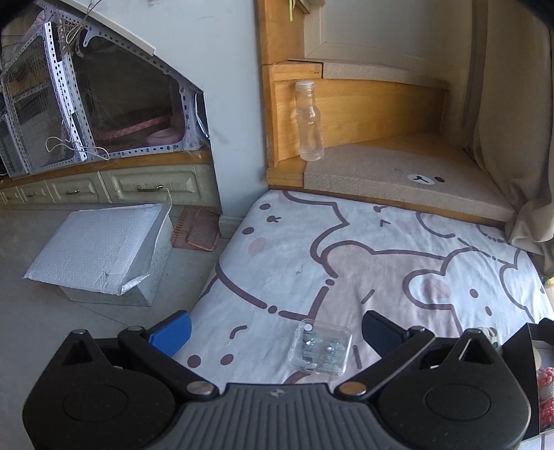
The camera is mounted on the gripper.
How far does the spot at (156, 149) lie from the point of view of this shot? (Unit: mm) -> The spot at (156, 149) sits about 608 millimetres away.
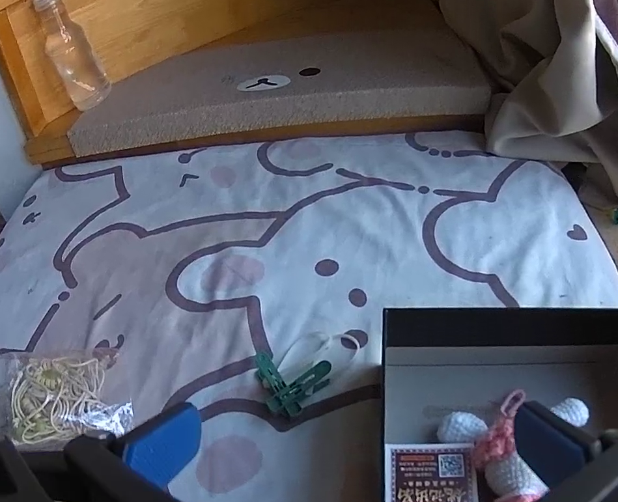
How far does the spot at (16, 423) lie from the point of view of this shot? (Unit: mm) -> The spot at (16, 423) sits about 302 millimetres away.
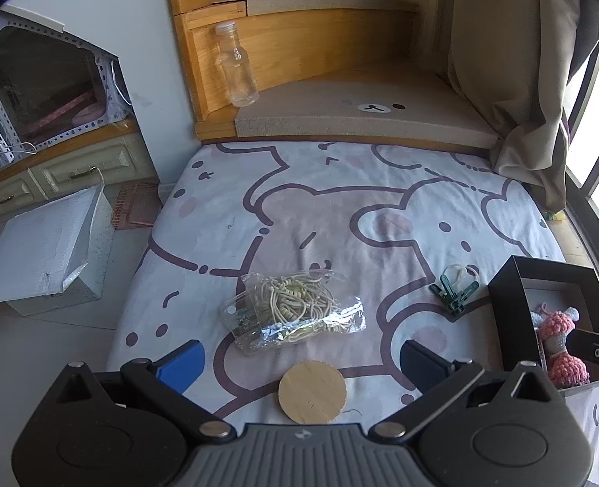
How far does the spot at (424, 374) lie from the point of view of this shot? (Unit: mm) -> The spot at (424, 374) sits about 104 millimetres away.
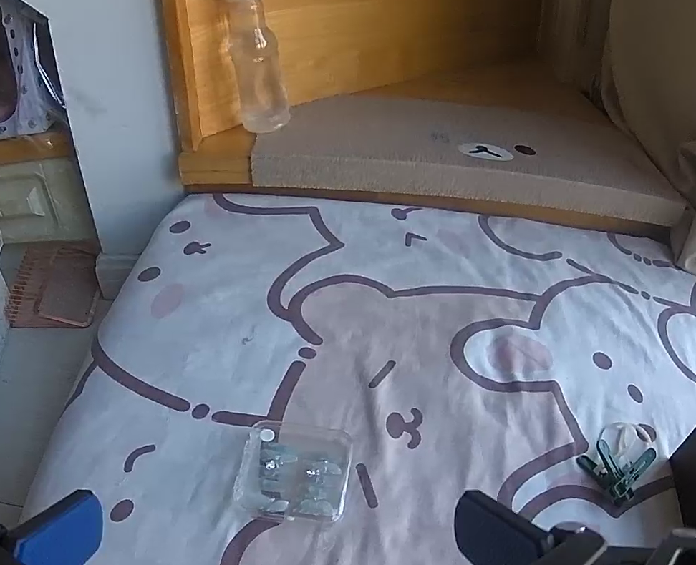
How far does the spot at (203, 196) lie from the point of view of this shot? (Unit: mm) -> The spot at (203, 196) sits about 612 millimetres away.
